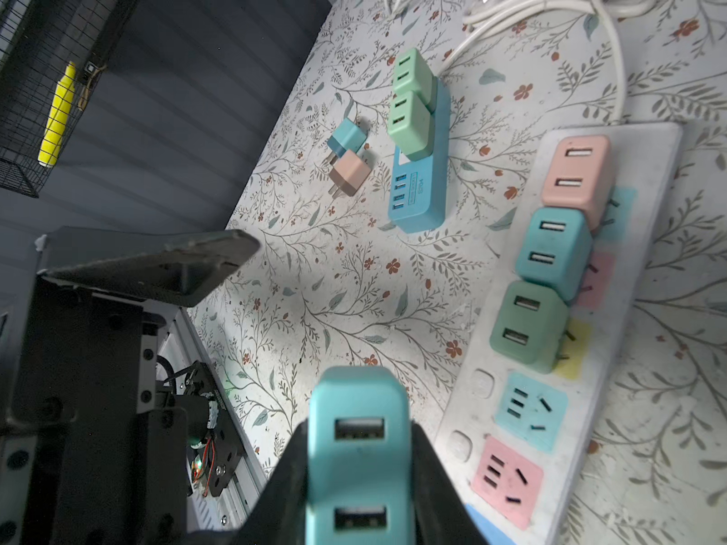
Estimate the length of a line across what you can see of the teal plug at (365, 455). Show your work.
True size ≈ 2.5 cm
Opposite edges: (307, 455), (411, 455)
Apparent size = 411 − 307 = 104 px
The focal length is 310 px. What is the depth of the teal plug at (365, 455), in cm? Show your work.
Distance from the camera = focal length × true size / apparent size = 310 × 2.5 / 104 = 7.5 cm
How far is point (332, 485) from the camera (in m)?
0.07
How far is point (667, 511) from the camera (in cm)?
16.1
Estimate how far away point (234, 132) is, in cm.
64.2
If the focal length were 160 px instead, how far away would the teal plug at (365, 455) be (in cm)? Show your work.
Distance from the camera = focal length × true size / apparent size = 160 × 2.5 / 104 = 3.8 cm
